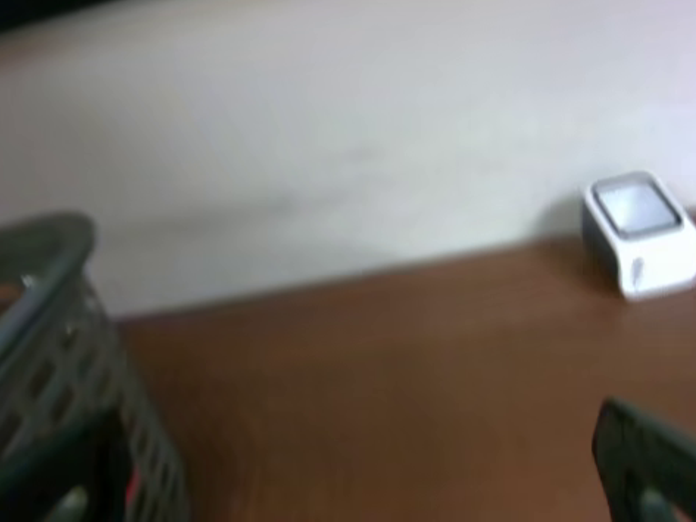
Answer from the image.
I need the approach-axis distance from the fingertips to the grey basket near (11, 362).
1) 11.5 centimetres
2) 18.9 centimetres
1
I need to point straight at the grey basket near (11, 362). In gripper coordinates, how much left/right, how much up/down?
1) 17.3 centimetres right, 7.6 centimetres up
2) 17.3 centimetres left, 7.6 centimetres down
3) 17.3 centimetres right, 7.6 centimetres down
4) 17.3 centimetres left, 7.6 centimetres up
2
